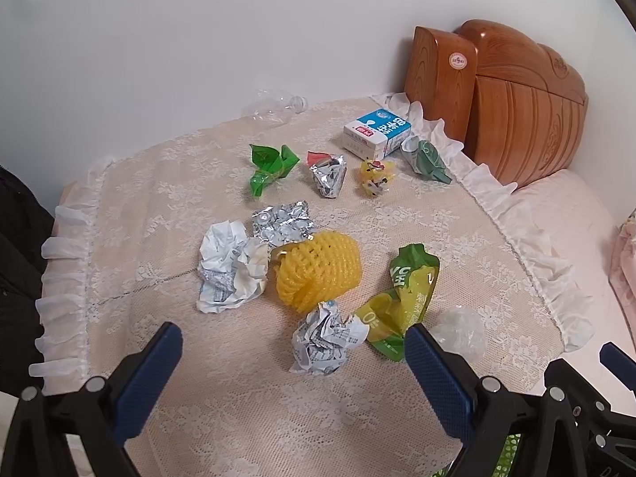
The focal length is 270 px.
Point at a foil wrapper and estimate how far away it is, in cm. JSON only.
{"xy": [279, 226], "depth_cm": 32.1}
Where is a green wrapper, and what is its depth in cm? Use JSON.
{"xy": [395, 310], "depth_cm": 23.3}
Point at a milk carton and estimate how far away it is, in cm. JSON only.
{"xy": [378, 133], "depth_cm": 36.0}
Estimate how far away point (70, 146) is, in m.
0.35
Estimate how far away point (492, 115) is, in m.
0.46
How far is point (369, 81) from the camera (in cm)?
48.1
